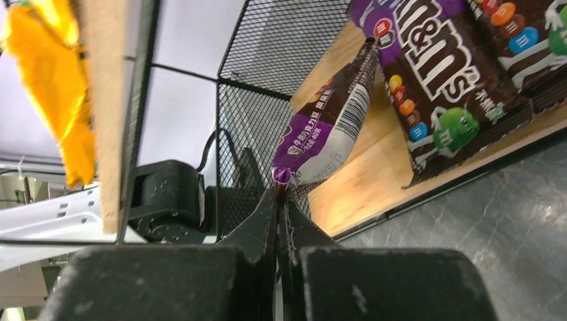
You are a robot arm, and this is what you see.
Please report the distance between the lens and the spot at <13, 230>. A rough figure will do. Roughly 29 cm.
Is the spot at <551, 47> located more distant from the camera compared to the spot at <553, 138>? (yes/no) No.
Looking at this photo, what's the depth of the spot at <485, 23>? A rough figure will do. Roughly 12 cm.
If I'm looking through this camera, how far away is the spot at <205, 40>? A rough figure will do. Roughly 53 cm.
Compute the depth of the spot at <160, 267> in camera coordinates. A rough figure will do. Roughly 3 cm.
